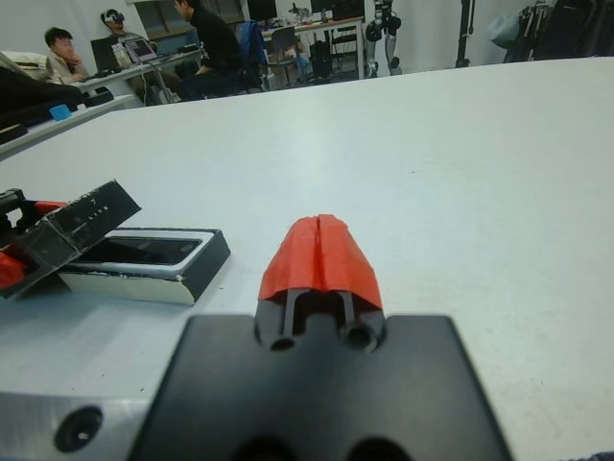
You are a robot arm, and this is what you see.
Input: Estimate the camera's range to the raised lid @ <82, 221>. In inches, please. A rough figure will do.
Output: From the viewpoint of this photo, the raised lid @ <82, 221> is 7 in away.
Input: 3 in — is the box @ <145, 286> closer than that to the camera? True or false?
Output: false
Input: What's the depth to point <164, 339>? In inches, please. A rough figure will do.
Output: The range from the camera to point <164, 339> is 6 in.
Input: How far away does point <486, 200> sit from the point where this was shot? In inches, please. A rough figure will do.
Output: From the viewpoint of this photo, point <486, 200> is 8 in away.
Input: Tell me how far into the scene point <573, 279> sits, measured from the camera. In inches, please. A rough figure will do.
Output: Point <573, 279> has a depth from the camera of 6 in.
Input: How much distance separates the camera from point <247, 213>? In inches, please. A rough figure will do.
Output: From where the picture was taken, point <247, 213> is about 10 in away.
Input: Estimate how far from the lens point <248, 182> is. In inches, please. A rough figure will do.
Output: The camera sees point <248, 182> at a depth of 12 in.
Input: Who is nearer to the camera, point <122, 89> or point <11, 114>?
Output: Weighing point <122, 89> against point <11, 114> for camera distance, the nearer is point <11, 114>.
